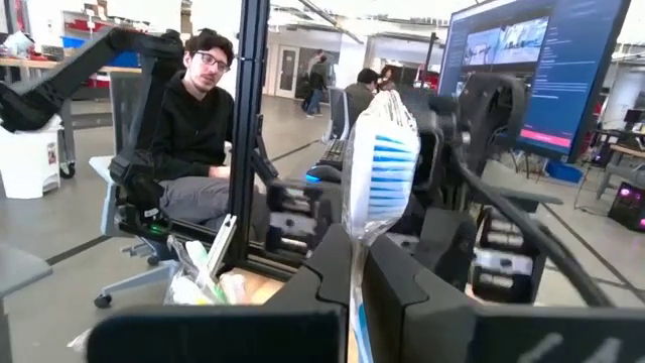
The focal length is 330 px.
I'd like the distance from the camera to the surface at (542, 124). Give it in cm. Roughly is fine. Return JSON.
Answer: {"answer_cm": 79}
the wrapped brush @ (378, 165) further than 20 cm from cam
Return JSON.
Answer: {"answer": false}
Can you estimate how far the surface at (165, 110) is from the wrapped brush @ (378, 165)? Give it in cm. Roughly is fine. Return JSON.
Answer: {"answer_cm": 144}
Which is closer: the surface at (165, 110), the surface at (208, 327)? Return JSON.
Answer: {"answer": "surface at (208, 327)"}
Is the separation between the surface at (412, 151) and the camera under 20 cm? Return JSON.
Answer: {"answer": true}
